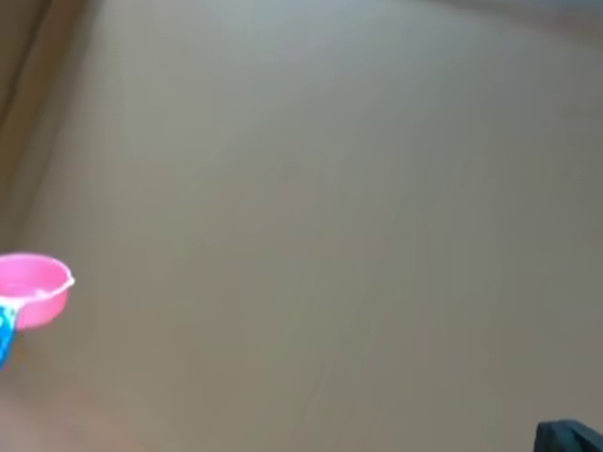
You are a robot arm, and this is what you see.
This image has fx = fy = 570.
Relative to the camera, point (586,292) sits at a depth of 0.612m.
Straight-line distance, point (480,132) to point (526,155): 0.060m.
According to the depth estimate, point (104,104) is 1.018m from the camera.
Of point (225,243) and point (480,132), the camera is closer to point (480,132).
